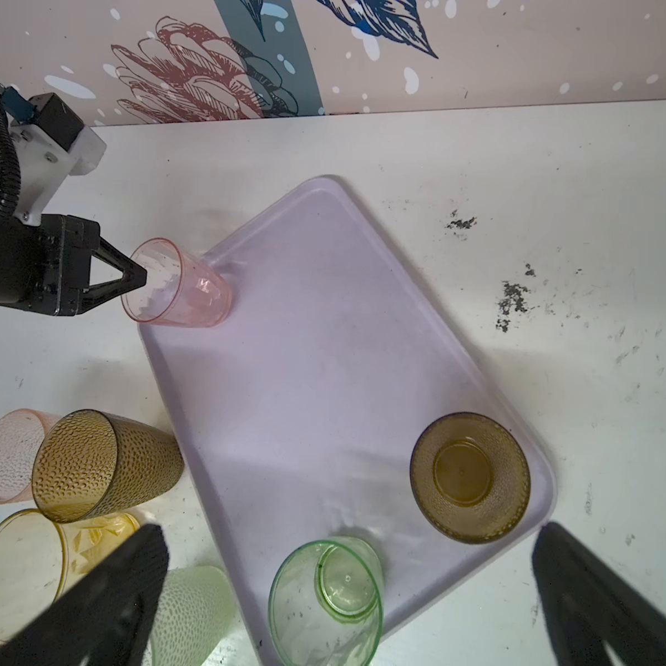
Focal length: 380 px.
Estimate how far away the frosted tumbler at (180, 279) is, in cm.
34.4
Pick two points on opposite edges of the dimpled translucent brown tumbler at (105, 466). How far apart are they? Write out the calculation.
Real span ≈ 7.6 cm
Edges: (91, 410), (116, 510)
Span in the image = √((116 - 91)² + (510 - 410)²) = 103 px
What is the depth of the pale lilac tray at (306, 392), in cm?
33.5
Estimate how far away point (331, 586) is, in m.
0.304
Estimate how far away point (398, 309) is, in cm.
36.7
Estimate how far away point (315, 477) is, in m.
0.335
